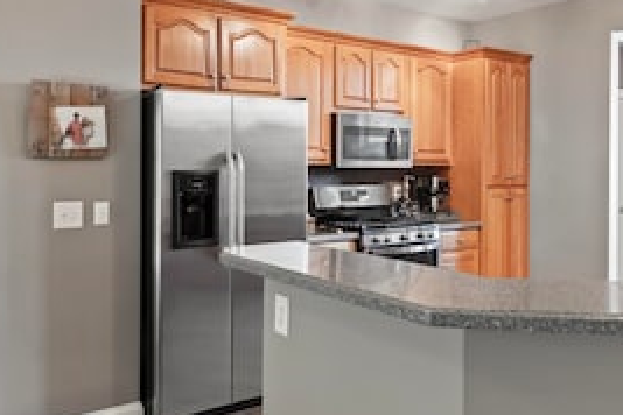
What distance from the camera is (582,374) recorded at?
140cm

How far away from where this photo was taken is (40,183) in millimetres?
3101

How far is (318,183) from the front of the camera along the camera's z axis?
16.6ft

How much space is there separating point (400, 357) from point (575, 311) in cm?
54

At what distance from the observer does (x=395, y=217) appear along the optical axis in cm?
521

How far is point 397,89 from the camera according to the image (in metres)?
5.16

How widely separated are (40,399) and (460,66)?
12.9 ft

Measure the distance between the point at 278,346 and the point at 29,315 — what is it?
1473 millimetres

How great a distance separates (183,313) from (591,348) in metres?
2.41

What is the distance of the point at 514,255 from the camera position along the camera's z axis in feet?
17.8

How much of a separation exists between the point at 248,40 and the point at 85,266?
161 centimetres

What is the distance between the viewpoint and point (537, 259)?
5.49m

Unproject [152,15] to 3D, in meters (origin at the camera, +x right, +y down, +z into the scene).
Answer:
(-0.86, -1.06, 3.55)

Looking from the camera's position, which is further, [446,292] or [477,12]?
[477,12]

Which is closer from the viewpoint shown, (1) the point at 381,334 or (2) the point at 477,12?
(1) the point at 381,334

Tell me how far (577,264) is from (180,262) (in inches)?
129

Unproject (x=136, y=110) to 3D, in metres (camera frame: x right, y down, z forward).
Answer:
(-0.88, -0.51, 3.36)

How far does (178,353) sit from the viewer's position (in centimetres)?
343

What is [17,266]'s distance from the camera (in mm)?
3072

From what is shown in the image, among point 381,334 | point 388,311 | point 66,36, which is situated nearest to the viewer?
point 388,311

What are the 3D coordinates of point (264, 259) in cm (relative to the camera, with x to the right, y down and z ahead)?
(-13, 15, 193)

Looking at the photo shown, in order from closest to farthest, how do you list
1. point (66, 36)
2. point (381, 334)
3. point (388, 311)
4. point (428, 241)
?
point (388, 311) < point (381, 334) < point (66, 36) < point (428, 241)

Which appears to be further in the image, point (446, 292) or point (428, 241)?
point (428, 241)
